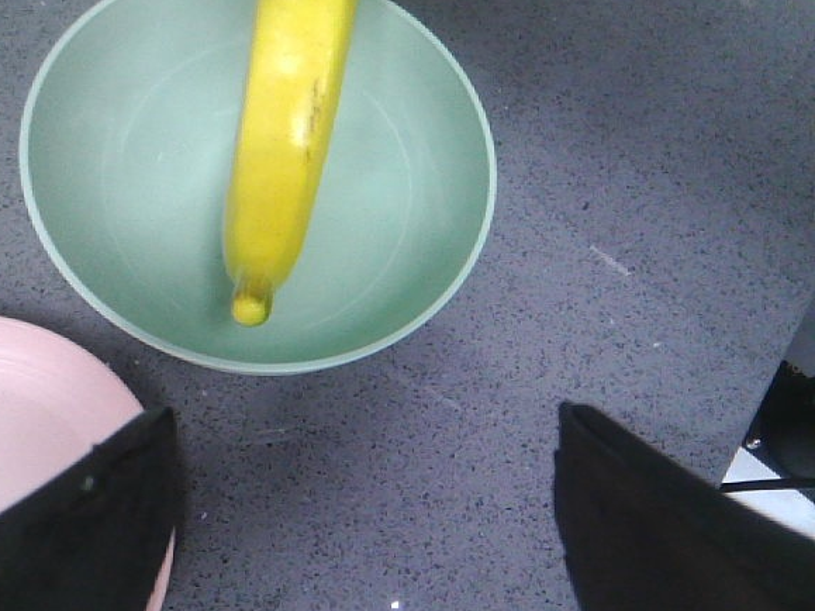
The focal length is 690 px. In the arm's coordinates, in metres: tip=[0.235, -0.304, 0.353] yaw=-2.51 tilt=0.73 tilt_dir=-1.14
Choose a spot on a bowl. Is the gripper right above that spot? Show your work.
Bowl: at (134, 102)
Going straight down, the gripper lands at: (259, 529)
Error right in the image ≈ -0.077 m
Error up in the image ≈ 0.190 m
Image right, in the arm's axes = (cos(yaw), sin(yaw)) = (cos(-2.51), sin(-2.51)) = (-0.807, -0.590)
Image up, in the arm's axes = (-sin(yaw), cos(yaw)) = (0.590, -0.807)
Move = error right × image right + error up × image up = -0.077 × (-0.807, -0.590) + 0.190 × (0.590, -0.807) = (0.174, -0.108) m
New position = tip + move = (0.235, -0.304) + (0.174, -0.108) = (0.409, -0.412) m
Distance to move = √(0.174² + (-0.108)²) = 0.205 m
Lined up (within 0.02 m)? 0.205 ≥ 0.02, so no
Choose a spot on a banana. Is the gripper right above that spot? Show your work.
Banana: at (303, 19)
Going straight down, the gripper lands at: (259, 529)
Error right in the image ≈ -0.004 m
Error up in the image ≈ 0.213 m
Image right, in the arm's axes = (cos(yaw), sin(yaw)) = (cos(-2.51), sin(-2.51)) = (-0.807, -0.590)
Image up, in the arm's axes = (-sin(yaw), cos(yaw)) = (0.590, -0.807)
Move = error right × image right + error up × image up = -0.004 × (-0.807, -0.590) + 0.213 × (0.590, -0.807) = (0.129, -0.170) m
New position = tip + move = (0.235, -0.304) + (0.129, -0.170) = (0.364, -0.474) m
Distance to move = √(0.129² + (-0.170)²) = 0.213 m
Lined up (within 0.02 m)? 0.213 ≥ 0.02, so no
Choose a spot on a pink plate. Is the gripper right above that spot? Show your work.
Pink plate: at (16, 401)
Going straight down, the gripper lands at: (259, 529)
Error right in the image ≈ -0.112 m
Error up in the image ≈ 0.051 m
Image right, in the arm's axes = (cos(yaw), sin(yaw)) = (cos(-2.51), sin(-2.51)) = (-0.807, -0.590)
Image up, in the arm's axes = (-sin(yaw), cos(yaw)) = (0.590, -0.807)
Move = error right × image right + error up × image up = -0.112 × (-0.807, -0.590) + 0.051 × (0.590, -0.807) = (0.120, 0.025) m
New position = tip + move = (0.235, -0.304) + (0.120, 0.025) = (0.355, -0.279) m
Distance to move = √(0.120² + 0.025²) = 0.123 m
Lined up (within 0.02 m)? 0.123 ≥ 0.02, so no
